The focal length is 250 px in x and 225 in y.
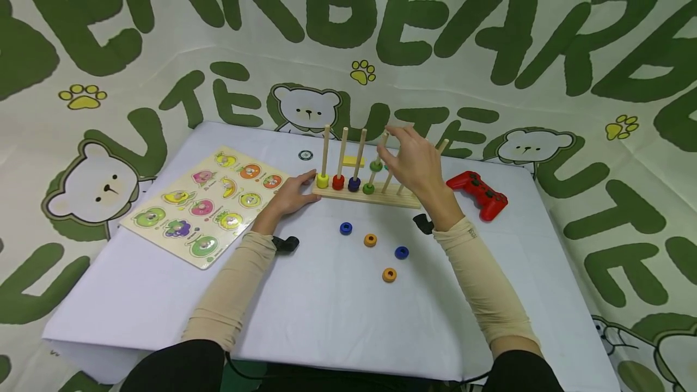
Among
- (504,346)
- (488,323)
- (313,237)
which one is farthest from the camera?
(313,237)

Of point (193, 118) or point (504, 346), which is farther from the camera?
point (193, 118)

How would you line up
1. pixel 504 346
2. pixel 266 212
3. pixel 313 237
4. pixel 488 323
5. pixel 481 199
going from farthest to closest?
pixel 481 199
pixel 313 237
pixel 266 212
pixel 488 323
pixel 504 346

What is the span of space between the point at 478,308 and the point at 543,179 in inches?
22.34

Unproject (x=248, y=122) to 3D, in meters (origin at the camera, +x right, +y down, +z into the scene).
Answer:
(-0.304, -0.234, 0.723)

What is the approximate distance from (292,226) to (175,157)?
1.238ft

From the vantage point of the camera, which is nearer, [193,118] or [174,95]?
[174,95]

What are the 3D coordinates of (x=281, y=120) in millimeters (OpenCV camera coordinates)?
(-207, -235, 711)

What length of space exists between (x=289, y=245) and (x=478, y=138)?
59.3cm

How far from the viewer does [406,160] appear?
403 millimetres

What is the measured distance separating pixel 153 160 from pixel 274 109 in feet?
1.053

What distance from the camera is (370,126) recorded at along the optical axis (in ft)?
2.239

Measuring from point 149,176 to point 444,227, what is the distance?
65.9cm

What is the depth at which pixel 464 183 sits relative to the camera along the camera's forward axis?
0.657m

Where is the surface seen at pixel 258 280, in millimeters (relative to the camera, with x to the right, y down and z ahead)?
(-165, 161, 433)

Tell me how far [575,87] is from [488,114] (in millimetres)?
167

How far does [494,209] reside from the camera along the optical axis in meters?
0.631

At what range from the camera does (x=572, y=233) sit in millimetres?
633

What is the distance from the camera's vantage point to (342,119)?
0.692 meters

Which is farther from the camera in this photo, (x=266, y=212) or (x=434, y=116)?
(x=434, y=116)

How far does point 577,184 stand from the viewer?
637 millimetres

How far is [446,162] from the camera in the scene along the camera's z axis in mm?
758

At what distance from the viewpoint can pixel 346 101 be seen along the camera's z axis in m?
0.640
